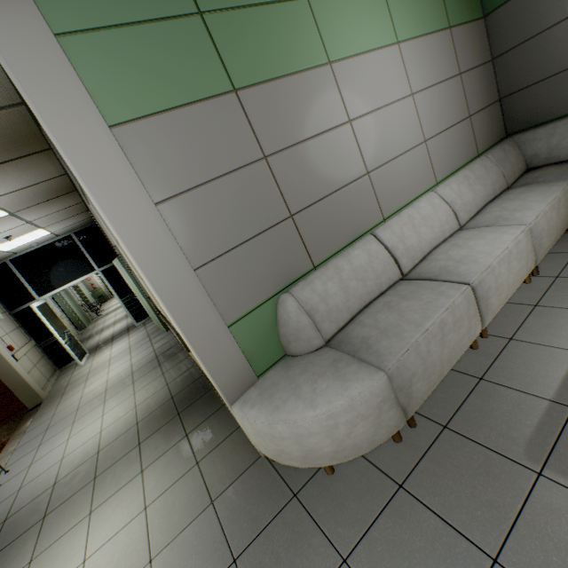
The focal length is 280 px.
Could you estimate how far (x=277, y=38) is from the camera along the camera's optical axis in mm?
2236

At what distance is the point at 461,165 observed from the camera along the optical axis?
3553 millimetres

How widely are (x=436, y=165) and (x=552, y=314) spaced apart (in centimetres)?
195

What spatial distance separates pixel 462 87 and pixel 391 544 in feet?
15.0

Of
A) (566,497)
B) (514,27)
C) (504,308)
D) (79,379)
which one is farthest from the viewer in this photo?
(79,379)

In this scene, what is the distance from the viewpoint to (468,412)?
6.34 feet

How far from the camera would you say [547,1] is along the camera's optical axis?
3186mm

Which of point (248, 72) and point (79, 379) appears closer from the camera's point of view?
point (248, 72)

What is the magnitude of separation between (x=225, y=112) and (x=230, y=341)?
5.54 ft

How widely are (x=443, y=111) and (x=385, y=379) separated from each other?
3.28m

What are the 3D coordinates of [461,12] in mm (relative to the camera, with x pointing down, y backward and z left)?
(-3235, -3389, -2123)

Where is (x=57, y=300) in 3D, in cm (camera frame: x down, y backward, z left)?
(76, -1306, 1043)

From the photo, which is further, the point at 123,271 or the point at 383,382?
the point at 123,271

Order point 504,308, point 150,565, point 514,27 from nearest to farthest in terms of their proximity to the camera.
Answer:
point 150,565
point 504,308
point 514,27

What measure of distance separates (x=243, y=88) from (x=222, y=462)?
306cm

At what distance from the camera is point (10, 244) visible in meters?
6.23

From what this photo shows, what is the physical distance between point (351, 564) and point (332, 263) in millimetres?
1927

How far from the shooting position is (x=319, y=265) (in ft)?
8.41

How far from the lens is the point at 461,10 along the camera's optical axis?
3387 mm

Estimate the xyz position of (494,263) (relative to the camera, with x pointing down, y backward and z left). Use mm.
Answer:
(-173, -2352, -1745)

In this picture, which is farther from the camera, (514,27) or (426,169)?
(514,27)

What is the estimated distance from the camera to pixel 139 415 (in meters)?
3.87

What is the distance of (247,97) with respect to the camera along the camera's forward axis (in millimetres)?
2143
